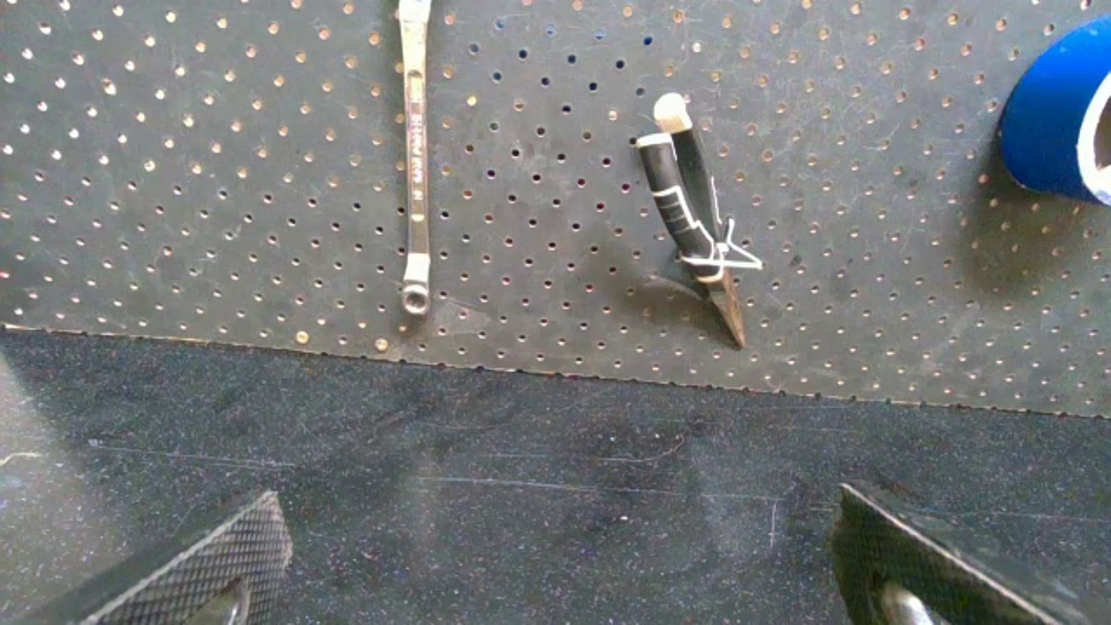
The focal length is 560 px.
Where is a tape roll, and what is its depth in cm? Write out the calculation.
Location: (1061, 113)
Endpoints: (1054, 42), (1054, 193)
Size in the image = 193 − 42 = 151 px
Physical size ≈ 7.7 cm
Depth = focal length × physical size / size in the image = 560 × 7.7 / 151 = 28.6 cm
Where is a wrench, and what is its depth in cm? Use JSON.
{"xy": [414, 157], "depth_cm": 31.0}
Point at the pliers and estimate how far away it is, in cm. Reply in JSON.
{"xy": [696, 219], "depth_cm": 29.2}
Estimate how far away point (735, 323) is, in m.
0.357
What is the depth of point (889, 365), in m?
0.378
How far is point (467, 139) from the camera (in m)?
0.313
